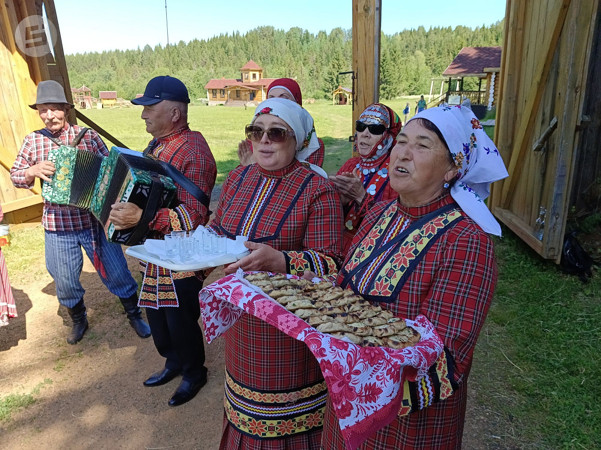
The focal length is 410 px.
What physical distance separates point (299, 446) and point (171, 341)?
1705 mm

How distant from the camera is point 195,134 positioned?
308 centimetres

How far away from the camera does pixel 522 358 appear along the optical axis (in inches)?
145

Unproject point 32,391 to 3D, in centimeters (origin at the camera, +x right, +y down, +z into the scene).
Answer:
(-230, 143, 350)

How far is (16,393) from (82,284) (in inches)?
88.6

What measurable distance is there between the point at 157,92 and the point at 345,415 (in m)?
2.58

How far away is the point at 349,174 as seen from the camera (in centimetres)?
290

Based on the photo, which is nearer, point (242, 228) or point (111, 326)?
point (242, 228)

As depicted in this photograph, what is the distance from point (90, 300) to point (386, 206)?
4499 millimetres

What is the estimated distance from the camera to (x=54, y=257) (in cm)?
396

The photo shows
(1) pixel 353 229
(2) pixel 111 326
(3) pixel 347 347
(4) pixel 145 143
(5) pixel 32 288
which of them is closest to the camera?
(3) pixel 347 347

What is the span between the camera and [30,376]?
3.70m

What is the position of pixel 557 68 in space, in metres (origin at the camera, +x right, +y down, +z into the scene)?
(2.92, -1.78, 4.64)

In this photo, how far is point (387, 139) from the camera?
3143mm

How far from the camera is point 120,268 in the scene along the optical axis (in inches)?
167

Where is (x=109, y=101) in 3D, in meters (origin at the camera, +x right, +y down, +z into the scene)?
(-30.47, -19.74, 65.31)

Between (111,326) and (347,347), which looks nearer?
(347,347)

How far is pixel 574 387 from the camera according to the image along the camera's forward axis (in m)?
3.26

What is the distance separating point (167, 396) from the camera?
11.2 ft

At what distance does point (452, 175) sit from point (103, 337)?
407 centimetres

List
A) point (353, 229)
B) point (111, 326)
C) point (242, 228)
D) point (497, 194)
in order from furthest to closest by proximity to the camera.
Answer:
point (497, 194) > point (111, 326) > point (353, 229) > point (242, 228)

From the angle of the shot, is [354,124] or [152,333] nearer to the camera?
[152,333]

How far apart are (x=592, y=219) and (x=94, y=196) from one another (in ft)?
19.8
